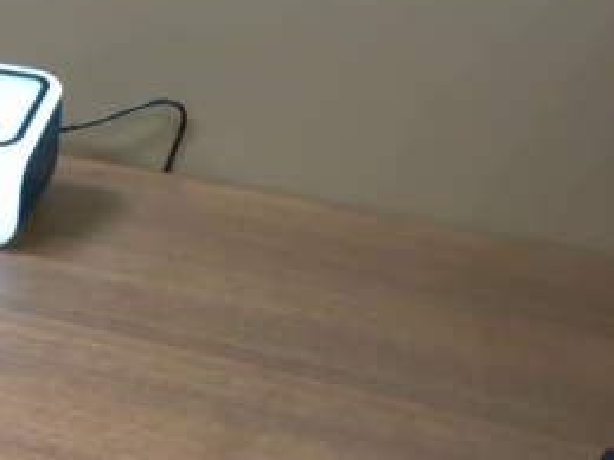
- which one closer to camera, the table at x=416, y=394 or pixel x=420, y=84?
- For the table at x=416, y=394 versus pixel x=420, y=84, closer to the camera is the table at x=416, y=394.
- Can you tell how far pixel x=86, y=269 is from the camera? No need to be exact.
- By my estimate, pixel x=86, y=269 is 48 cm from the camera.
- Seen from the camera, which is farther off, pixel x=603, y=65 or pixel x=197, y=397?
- For pixel x=603, y=65 versus pixel x=197, y=397, the deeper object is pixel x=603, y=65.
